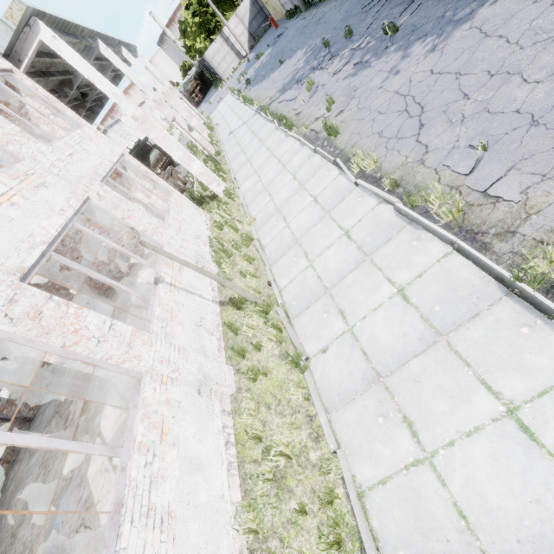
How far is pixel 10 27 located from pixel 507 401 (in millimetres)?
14600

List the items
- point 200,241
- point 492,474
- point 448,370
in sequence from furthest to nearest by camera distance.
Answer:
point 200,241 → point 448,370 → point 492,474

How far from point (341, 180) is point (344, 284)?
319 cm

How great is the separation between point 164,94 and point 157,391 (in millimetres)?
23314

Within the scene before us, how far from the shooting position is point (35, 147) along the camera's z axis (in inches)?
253

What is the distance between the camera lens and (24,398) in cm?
1185

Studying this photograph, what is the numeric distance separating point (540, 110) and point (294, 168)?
6135 millimetres

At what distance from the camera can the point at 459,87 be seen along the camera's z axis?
5.82 metres

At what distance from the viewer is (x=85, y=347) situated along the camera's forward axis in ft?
13.9

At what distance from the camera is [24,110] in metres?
9.20

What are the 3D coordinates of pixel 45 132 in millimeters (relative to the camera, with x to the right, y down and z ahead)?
(-8065, -5050, 9648)

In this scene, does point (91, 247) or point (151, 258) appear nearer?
point (151, 258)

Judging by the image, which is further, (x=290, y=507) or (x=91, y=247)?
(x=91, y=247)

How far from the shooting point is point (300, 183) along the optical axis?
8.47m

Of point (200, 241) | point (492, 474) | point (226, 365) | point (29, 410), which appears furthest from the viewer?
point (29, 410)

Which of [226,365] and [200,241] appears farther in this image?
[200,241]

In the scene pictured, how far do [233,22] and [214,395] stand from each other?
1712 inches

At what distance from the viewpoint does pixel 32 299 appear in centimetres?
396

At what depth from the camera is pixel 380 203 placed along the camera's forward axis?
570cm

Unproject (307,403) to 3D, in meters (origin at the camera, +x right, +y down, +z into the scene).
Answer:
(0.50, 2.08, 4.54)

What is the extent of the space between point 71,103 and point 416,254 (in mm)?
23886

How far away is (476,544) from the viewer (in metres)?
2.59

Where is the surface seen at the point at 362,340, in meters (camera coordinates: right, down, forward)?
(1.37, 1.02, 4.44)
